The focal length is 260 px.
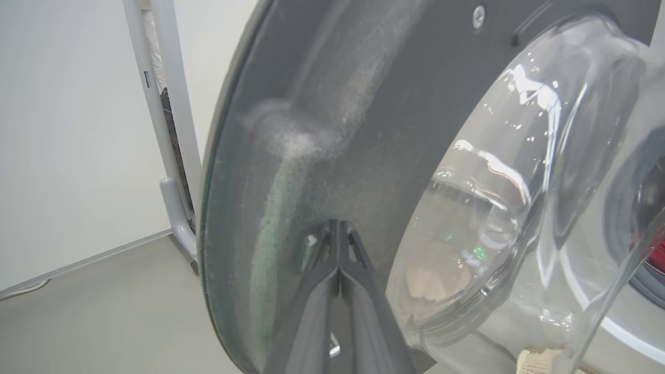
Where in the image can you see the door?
(323, 101)

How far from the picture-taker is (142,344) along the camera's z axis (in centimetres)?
49.2

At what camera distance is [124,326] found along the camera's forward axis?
20.50 inches

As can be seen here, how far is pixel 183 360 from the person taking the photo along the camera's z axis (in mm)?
472

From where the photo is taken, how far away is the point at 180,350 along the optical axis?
0.49 m
